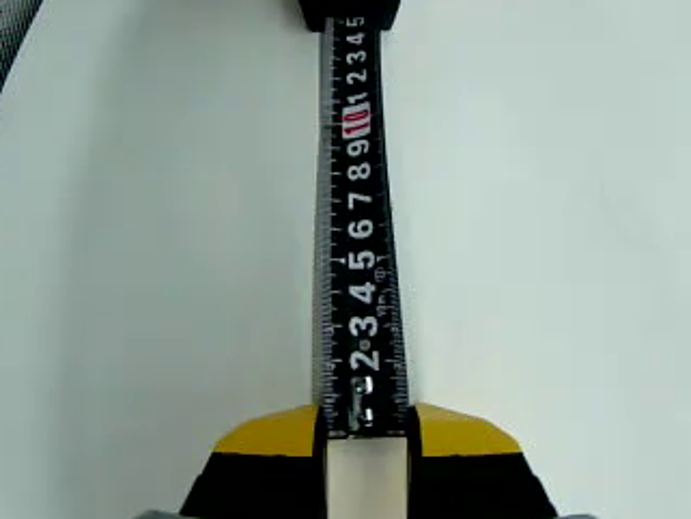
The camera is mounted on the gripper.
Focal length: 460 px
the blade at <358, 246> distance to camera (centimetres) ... 14
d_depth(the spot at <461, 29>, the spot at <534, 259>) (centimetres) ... 3
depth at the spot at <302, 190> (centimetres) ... 15
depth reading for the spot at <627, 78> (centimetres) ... 16
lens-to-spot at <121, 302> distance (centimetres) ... 14
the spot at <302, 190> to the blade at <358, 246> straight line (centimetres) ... 3
